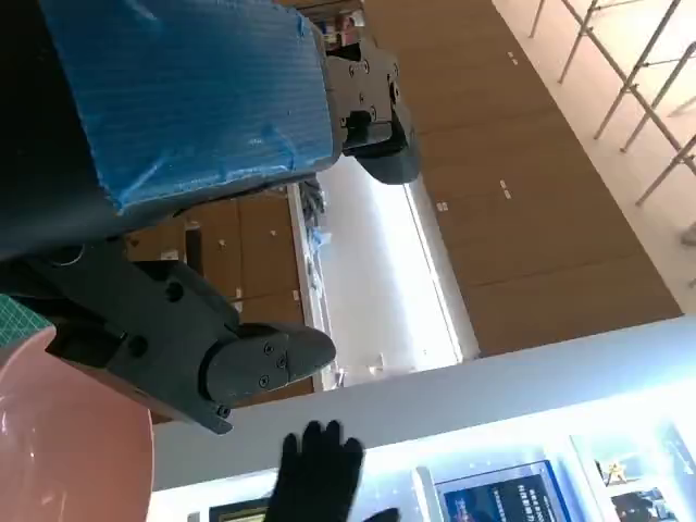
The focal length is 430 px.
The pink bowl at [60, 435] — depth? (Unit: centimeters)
approx. 29.2 cm
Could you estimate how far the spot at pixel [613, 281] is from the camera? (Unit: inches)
approx. 66.2 in
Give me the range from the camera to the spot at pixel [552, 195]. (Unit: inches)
approx. 74.2 in
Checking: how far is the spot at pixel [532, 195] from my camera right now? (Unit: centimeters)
approx. 189.5 cm
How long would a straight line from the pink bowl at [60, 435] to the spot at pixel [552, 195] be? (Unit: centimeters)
approx. 199.0 cm
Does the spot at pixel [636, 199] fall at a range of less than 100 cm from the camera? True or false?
false
